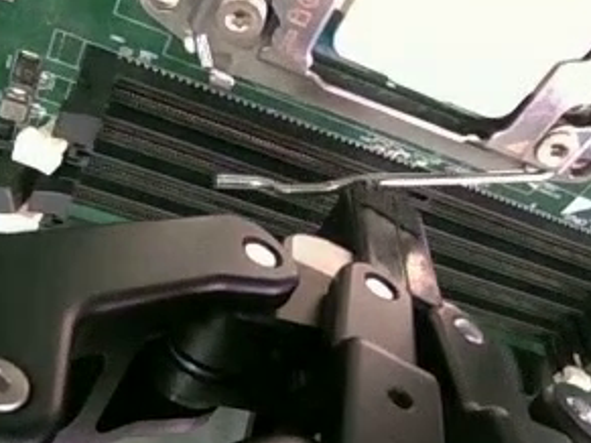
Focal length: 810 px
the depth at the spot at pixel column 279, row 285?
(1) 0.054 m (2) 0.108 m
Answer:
2
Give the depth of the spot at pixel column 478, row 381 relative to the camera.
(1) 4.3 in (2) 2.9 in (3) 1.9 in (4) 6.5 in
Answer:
1
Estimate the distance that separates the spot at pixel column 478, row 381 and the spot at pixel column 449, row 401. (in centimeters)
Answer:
0.6 cm
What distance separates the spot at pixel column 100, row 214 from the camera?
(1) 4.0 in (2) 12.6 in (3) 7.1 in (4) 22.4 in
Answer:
3
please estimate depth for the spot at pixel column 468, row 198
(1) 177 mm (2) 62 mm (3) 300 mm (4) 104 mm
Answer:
1
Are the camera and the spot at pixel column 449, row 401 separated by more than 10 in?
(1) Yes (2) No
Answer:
2
